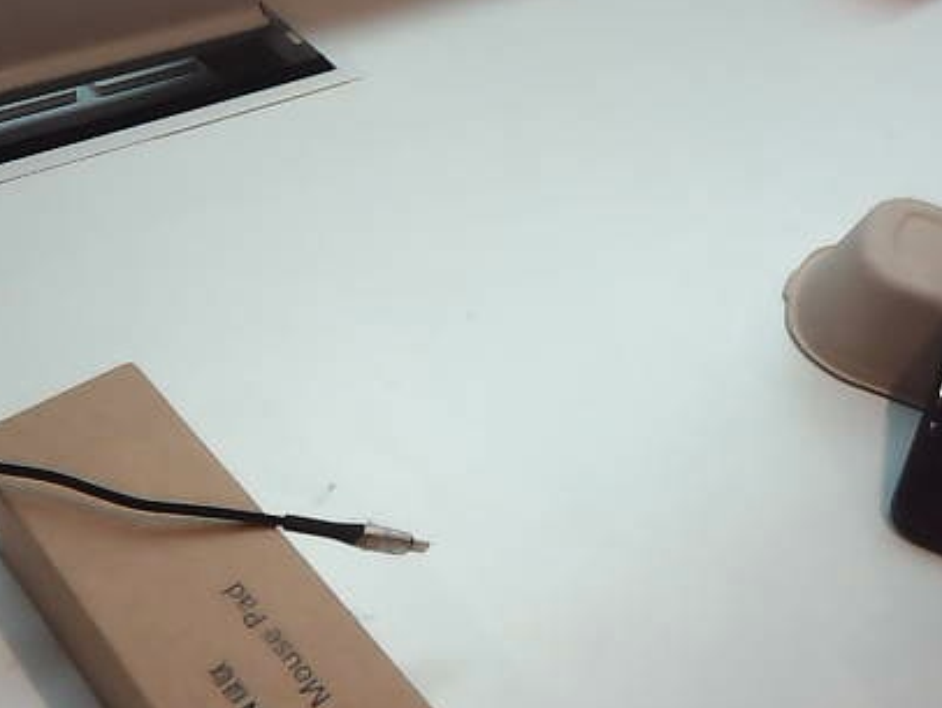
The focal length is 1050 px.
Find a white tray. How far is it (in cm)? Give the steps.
Location: (885, 295)
Edges: (844, 382), (905, 197)
Apparent size = √((905 − 844)² + (382 − 197)²) = 195 px
Physical size ≈ 10.0 cm
Depth = focal length × physical size ÷ apparent size = 1050 × 10.0 ÷ 195 = 53.8 cm
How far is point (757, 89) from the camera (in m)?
0.695
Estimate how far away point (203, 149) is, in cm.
59.4
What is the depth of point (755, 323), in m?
0.537
